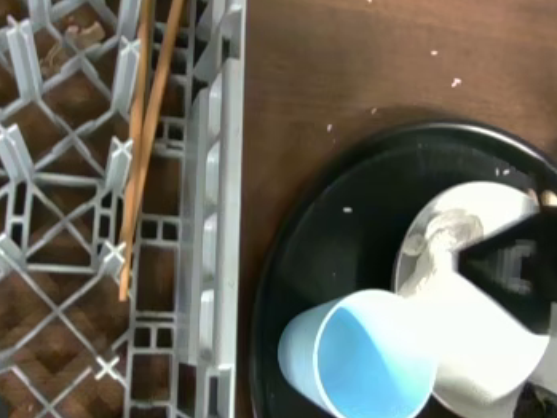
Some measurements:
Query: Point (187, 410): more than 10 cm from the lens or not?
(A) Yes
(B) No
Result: (A)
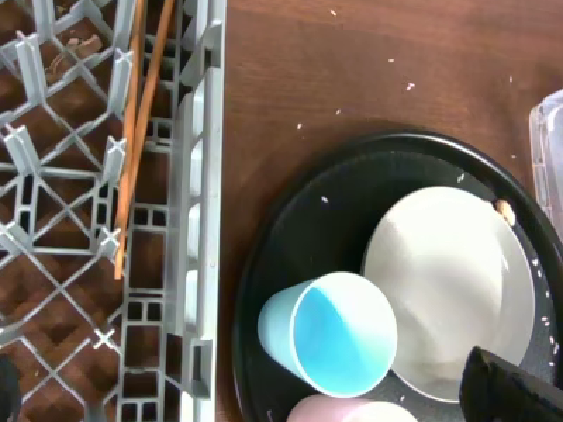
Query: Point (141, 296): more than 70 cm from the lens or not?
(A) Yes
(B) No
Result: (B)
